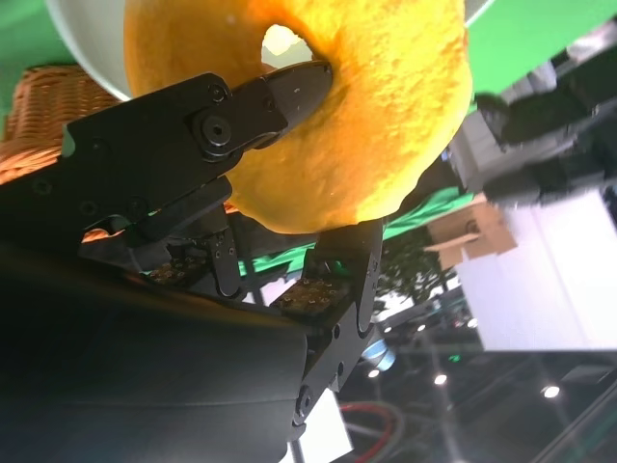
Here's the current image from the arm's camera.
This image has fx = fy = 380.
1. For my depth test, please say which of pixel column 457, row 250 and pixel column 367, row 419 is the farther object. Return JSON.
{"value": "pixel column 367, row 419"}
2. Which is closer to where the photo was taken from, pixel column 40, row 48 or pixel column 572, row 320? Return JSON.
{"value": "pixel column 40, row 48"}
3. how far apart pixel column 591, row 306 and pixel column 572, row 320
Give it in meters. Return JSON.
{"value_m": 0.15}
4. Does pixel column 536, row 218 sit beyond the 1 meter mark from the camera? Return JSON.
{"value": true}
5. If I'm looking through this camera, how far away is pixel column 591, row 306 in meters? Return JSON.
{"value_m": 2.00}
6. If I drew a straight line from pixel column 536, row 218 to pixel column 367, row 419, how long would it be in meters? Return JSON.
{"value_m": 3.41}
